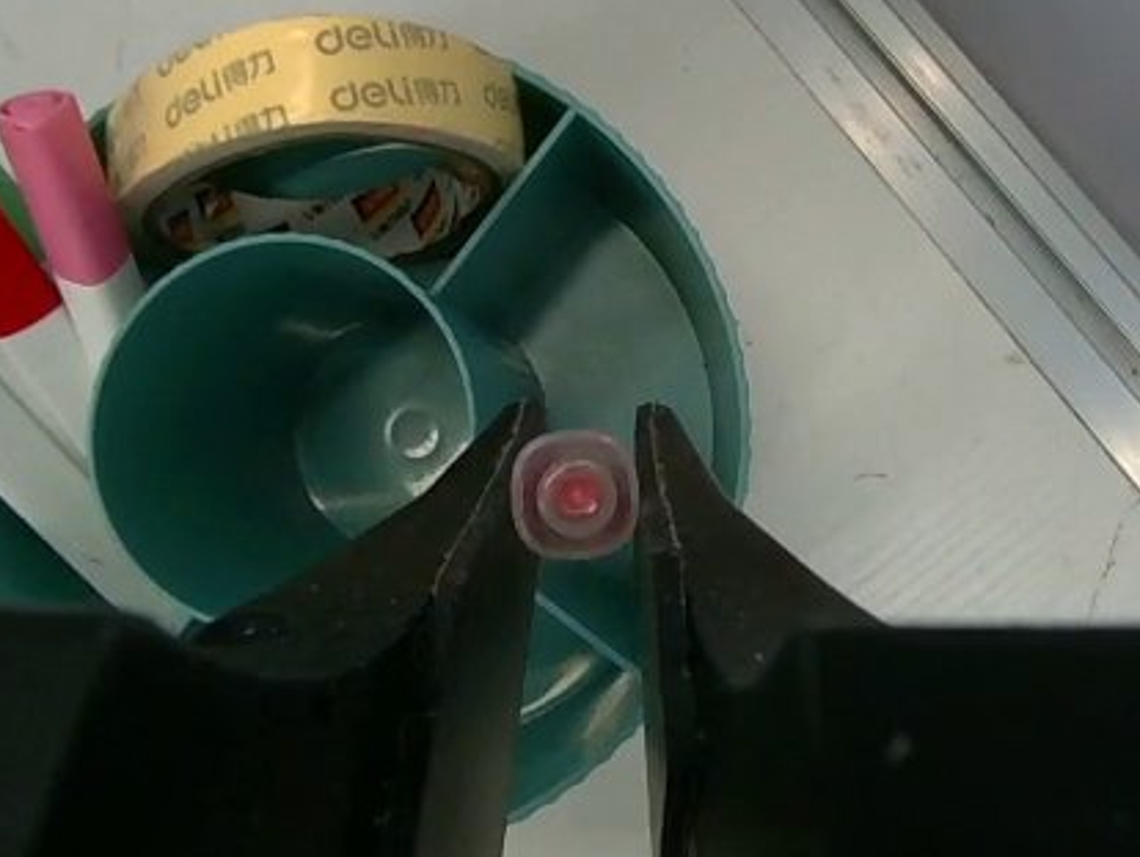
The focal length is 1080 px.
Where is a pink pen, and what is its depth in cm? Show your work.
Location: (42, 130)
Endpoints: (40, 235), (114, 206)
Apparent span = sqrt((114 - 40)^2 + (235 - 206)^2) = 79 px
Physical span ≈ 1.2 cm
Distance = focal length * physical span / apparent span = 1080 * 1.2 / 79 = 16.4 cm
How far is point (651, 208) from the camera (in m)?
0.22
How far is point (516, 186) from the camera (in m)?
0.19
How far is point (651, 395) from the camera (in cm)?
26.8
